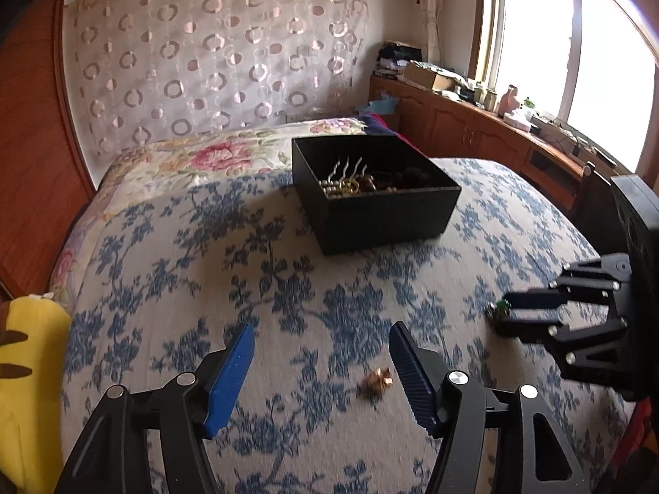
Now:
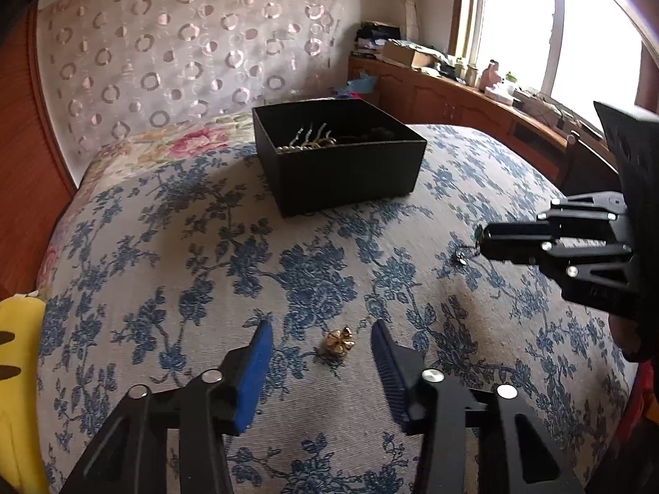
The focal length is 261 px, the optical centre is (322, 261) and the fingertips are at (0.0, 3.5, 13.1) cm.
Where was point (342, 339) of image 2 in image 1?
[382, 377]
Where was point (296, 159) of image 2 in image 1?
[344, 204]
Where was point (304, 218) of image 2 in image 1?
[345, 258]
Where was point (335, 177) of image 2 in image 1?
[377, 221]
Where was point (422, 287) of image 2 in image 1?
[451, 329]
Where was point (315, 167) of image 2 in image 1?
[360, 212]
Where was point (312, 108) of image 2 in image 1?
[349, 141]
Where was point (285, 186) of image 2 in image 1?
[330, 228]
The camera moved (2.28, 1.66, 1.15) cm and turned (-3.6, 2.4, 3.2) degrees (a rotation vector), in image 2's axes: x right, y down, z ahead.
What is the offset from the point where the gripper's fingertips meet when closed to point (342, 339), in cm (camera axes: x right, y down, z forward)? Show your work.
In image 1: (382, 377)
Lens distortion: too large to triangulate
Estimated depth ≈ 13.3 cm
Right of the camera = (x - centre x) × depth / focal length = (342 - 322) × 13.3 / 261 = 1.0 cm
Down from the camera = (y - centre y) × depth / focal length = (339 - 261) × 13.3 / 261 = 4.0 cm
From the fingertips = (right, down, depth) - fingertips = (1.0, 4.0, 13.3) - (0.0, 3.5, 13.1) = (1.0, 0.5, 0.2) cm
If I closed now, would that point be between the fingertips? yes
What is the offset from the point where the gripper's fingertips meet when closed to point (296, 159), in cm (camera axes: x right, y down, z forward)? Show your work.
In image 1: (344, 204)
Lens distortion: small
Corrected for the turn = (344, 204) rotated by (3.6, -2.4, -3.2) degrees = (330, 186)
Parallax in x = 330 - 296 = 34 px
Pixels from centre = 330 - 322 = 8 px
Depth = (focal length × move right - pixels from centre × move ahead) / parallax = (261 × 2.28 - 8 × 1.15) / 34 = (595.08 - 9.2) / 34 = 585.88 / 34 = 17.2 cm
Right of the camera ≈ -1.8 cm
Down from the camera ≈ -7.2 cm
From the fingertips = (right, down, depth) - fingertips = (-1.8, -7.2, 17.2) - (0.0, 3.5, 13.1) = (-1.8, -10.7, 4.1) cm
If I closed now, would that point be between the fingertips? no
